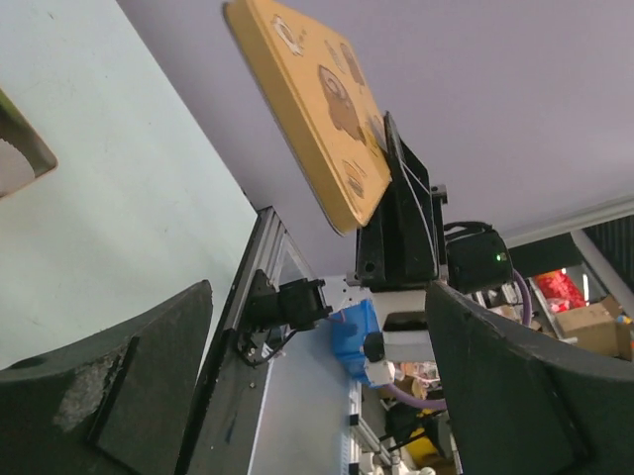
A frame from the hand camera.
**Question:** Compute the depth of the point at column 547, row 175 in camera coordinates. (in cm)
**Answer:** 86.4 centimetres

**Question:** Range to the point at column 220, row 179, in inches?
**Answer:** 30.7 inches

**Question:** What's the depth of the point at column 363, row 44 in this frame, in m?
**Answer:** 0.719 metres

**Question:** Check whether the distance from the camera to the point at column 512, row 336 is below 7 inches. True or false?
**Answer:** true

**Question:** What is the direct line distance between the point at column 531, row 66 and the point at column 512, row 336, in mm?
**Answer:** 814 millimetres

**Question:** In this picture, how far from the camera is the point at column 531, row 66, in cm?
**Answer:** 72.8 centimetres

